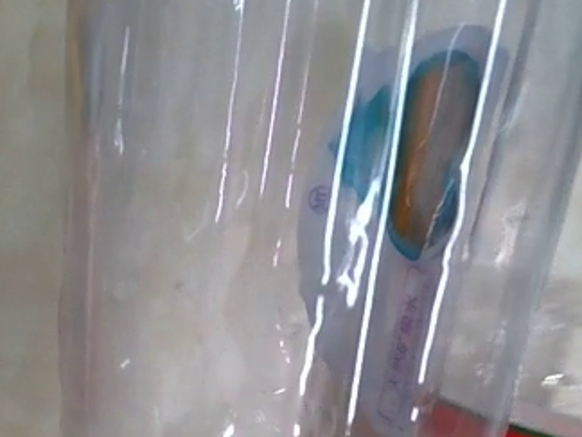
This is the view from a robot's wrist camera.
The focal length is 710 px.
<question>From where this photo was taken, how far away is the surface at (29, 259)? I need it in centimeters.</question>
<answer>19.0 centimetres</answer>
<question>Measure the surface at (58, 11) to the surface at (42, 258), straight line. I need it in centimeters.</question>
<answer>6.7 centimetres</answer>
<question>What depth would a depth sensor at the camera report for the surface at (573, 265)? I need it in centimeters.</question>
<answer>22.0 centimetres</answer>
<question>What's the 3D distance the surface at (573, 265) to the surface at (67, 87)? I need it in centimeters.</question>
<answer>15.7 centimetres</answer>
